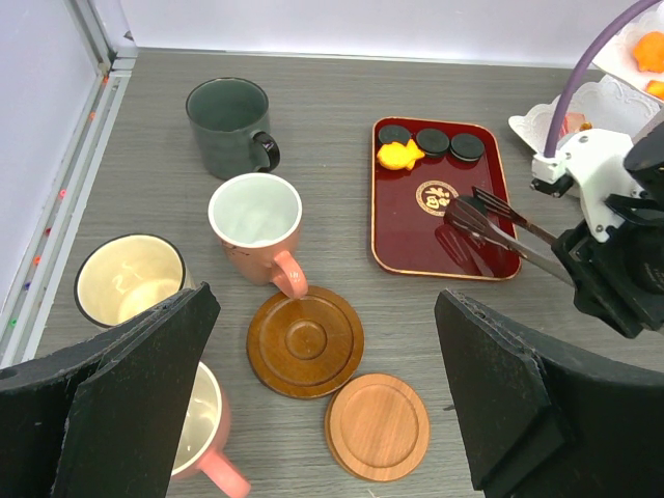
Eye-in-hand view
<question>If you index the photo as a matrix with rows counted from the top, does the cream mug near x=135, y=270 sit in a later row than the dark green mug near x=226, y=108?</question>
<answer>Yes.</answer>
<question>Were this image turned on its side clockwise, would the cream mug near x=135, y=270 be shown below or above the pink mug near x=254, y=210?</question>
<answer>Above.</answer>
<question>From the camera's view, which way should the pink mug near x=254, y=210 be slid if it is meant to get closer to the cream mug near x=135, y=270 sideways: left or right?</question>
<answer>Left.</answer>
